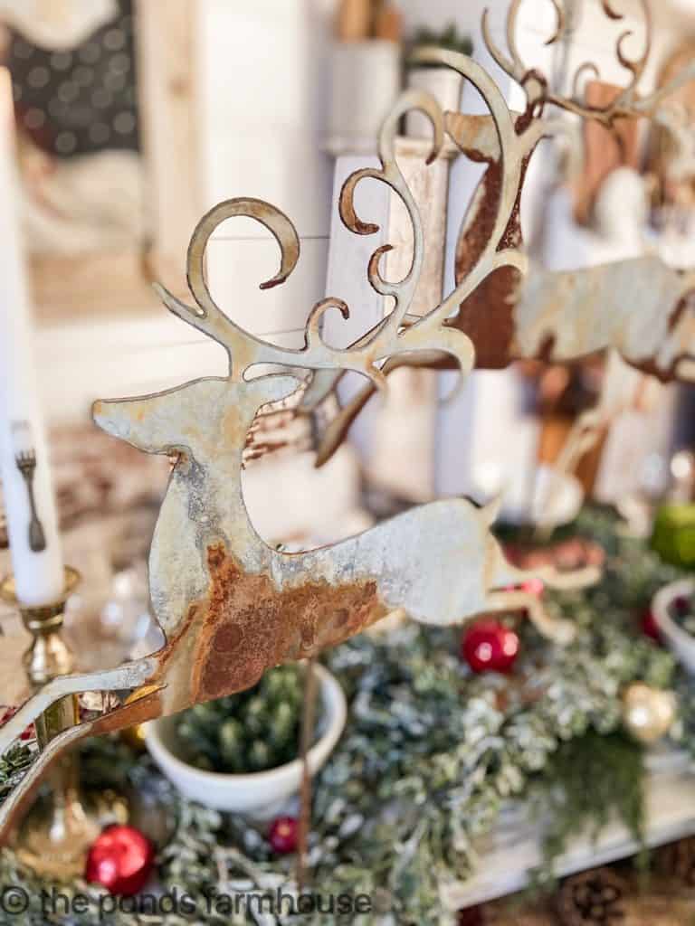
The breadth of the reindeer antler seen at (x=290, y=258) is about 5 inches.
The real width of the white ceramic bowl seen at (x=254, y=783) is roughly 4 inches.
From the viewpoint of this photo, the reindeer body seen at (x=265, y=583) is 21 inches away.
